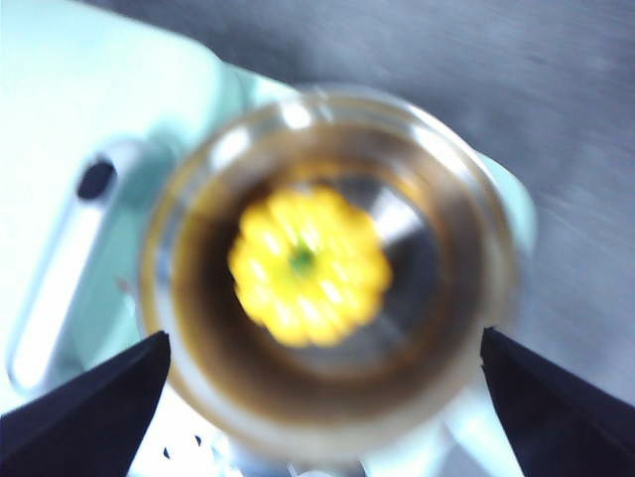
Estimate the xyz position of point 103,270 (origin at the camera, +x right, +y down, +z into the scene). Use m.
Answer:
(-0.114, 0.017, 0.232)

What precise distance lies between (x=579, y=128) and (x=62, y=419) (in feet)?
1.063

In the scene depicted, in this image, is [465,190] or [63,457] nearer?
[63,457]

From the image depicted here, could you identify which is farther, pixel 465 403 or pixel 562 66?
pixel 562 66

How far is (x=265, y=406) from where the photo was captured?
7.45 inches

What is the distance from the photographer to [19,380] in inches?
8.45

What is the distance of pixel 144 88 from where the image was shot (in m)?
0.240

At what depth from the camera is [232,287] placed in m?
0.219

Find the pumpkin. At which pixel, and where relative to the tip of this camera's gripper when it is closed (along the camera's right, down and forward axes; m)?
[309, 264], offset (-0.009, -0.017, 0.088)

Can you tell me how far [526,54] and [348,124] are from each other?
19.6 centimetres

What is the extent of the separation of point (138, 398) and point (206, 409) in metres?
0.088

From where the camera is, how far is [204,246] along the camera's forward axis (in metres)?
0.203

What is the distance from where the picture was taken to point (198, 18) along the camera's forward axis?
33.5 cm

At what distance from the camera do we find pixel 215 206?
0.199 meters

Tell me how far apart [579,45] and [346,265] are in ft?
0.757

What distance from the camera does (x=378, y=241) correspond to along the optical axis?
0.213 m

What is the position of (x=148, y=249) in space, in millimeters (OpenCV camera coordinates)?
(-73, 5, 184)

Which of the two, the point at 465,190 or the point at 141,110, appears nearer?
the point at 465,190
